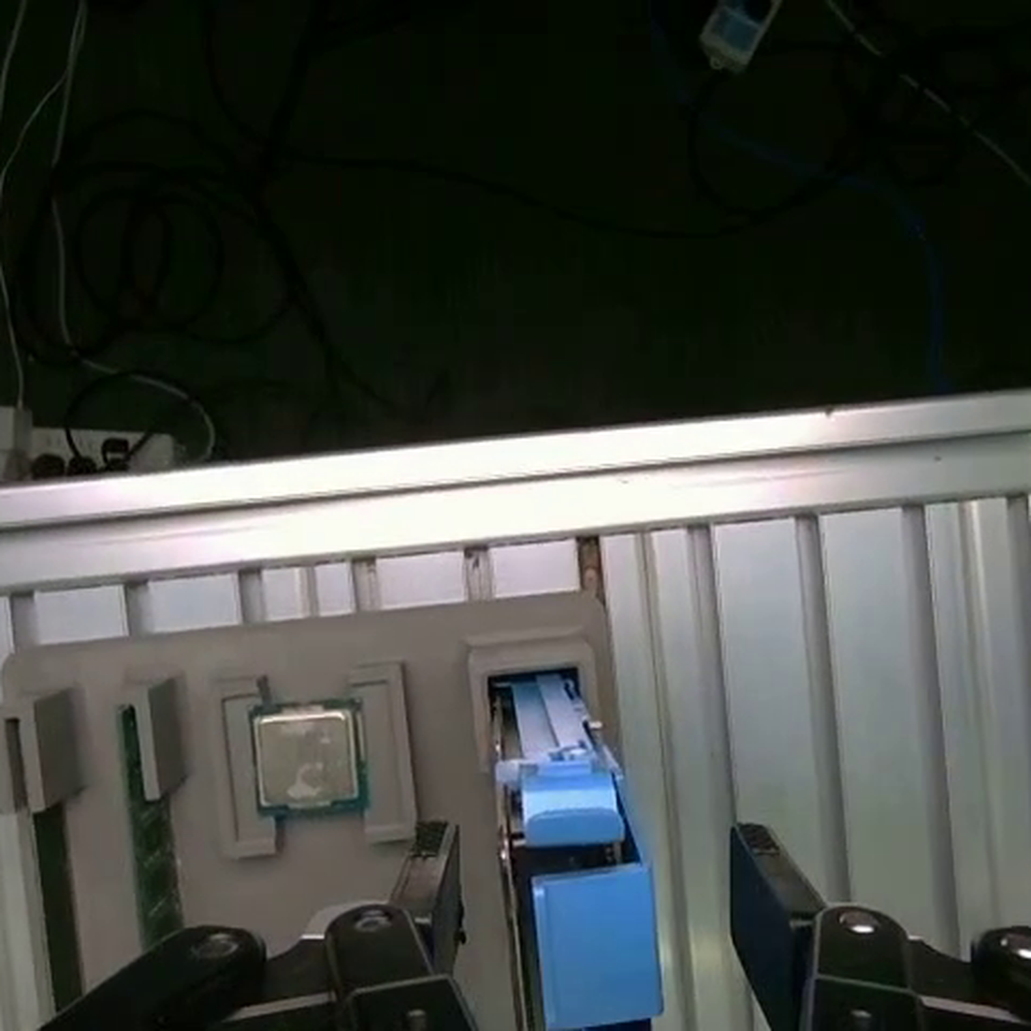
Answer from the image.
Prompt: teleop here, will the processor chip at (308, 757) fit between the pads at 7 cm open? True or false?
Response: true

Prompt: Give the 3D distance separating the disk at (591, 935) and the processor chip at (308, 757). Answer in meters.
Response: 0.160 m

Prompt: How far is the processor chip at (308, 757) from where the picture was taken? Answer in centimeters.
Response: 27.7 cm

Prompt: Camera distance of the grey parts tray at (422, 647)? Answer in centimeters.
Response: 29.1 cm

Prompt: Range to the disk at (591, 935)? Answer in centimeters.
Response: 14.3 cm

